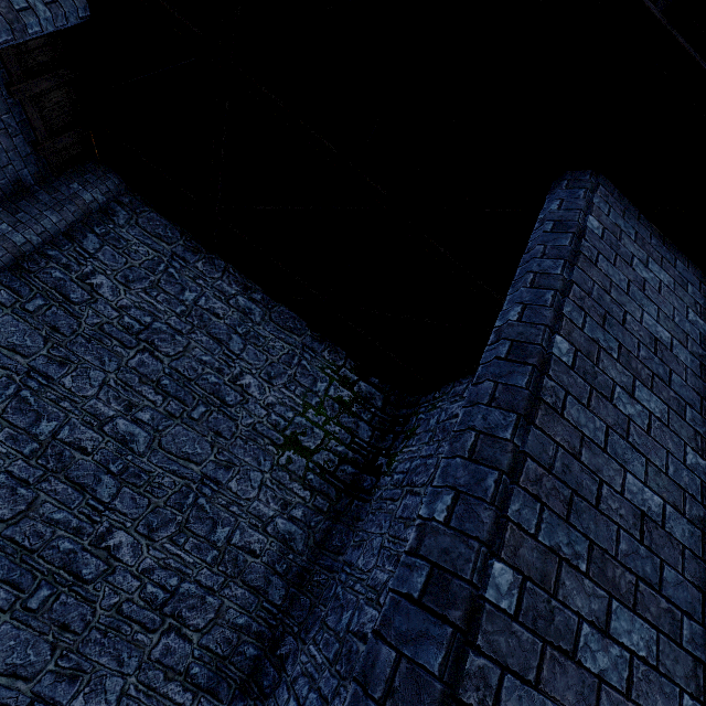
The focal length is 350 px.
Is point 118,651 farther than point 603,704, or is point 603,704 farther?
point 118,651

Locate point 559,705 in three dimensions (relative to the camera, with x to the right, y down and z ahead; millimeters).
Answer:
(908, 1546, 1549)

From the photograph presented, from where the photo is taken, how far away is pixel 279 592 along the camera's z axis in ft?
21.4

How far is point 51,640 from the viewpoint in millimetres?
5238

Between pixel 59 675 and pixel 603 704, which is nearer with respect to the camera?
pixel 603 704

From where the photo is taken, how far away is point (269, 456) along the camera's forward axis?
730 centimetres

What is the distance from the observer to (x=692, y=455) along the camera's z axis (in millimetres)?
2562

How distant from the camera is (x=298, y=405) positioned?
789 cm

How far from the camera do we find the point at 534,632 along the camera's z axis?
5.29ft

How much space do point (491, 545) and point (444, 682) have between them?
58 cm

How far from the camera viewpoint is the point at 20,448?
19.0ft

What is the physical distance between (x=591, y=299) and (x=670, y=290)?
1267 mm

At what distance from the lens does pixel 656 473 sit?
233 cm

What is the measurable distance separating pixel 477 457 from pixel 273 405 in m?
6.22

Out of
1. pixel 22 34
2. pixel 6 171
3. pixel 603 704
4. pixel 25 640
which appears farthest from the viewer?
pixel 6 171

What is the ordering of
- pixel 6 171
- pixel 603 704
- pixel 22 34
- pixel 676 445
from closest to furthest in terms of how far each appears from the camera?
pixel 603 704 → pixel 676 445 → pixel 22 34 → pixel 6 171

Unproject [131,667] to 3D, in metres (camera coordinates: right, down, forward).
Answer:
(-3.44, 4.89, 5.48)

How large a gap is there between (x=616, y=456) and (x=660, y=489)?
42cm

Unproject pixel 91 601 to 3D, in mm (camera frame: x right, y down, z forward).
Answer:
(-4114, 3906, 5543)

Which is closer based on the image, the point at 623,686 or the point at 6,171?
the point at 623,686

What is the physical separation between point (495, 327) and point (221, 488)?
6122mm

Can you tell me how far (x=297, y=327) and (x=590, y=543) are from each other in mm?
7282

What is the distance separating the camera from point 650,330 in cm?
290
